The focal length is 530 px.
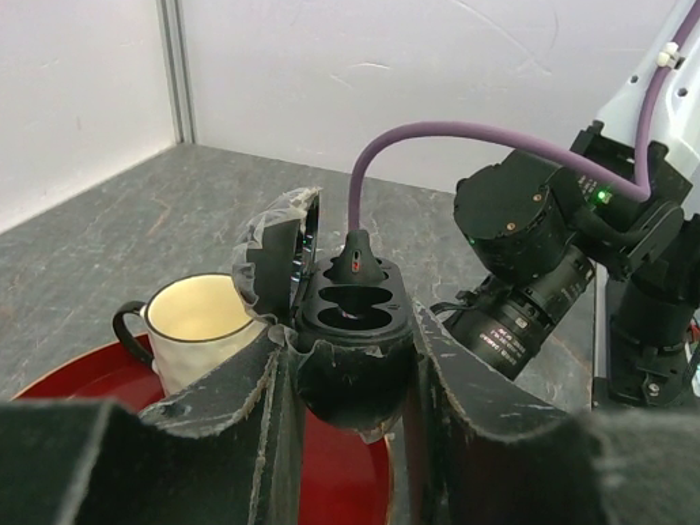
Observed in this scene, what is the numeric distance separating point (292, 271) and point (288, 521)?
4.5cm

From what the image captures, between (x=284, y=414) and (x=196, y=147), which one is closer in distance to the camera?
(x=284, y=414)

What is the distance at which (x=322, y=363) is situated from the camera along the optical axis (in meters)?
0.107

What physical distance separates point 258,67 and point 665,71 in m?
0.681

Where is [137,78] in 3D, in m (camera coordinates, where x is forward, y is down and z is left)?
(0.866, -0.302, 0.347)

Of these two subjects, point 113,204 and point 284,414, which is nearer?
point 284,414

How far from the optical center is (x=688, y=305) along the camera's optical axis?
45.7cm

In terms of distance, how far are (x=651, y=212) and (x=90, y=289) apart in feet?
1.768

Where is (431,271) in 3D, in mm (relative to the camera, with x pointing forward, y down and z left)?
(628, 10, -96)

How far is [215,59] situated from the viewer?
0.898 meters

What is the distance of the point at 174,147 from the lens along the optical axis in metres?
0.932

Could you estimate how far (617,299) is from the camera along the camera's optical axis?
0.559 metres

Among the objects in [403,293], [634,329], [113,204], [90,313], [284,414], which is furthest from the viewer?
[113,204]

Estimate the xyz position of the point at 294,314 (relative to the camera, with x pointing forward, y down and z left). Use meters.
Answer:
(0.119, 0.011, 0.012)

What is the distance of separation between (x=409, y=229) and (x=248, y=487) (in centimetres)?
65.7

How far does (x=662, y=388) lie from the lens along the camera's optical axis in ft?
1.503

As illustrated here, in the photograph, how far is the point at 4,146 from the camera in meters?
0.686

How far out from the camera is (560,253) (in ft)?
1.059

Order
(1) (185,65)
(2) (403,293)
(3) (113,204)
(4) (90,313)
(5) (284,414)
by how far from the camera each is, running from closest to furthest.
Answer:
(5) (284,414) → (2) (403,293) → (4) (90,313) → (3) (113,204) → (1) (185,65)

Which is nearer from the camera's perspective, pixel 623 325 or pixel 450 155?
pixel 623 325

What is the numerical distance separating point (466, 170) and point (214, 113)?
0.463m

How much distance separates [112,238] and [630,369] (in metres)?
0.597

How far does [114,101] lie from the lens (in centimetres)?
83.3
